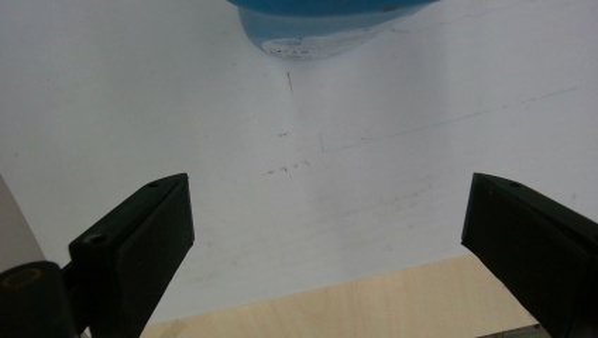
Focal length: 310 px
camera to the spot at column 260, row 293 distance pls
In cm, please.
27.2
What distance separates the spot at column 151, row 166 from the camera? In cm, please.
24.0
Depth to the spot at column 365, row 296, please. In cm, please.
27.7
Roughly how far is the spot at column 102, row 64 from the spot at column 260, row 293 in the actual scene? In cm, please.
22.2
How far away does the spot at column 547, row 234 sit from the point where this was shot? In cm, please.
6.8
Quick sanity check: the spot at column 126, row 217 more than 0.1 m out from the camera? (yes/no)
no
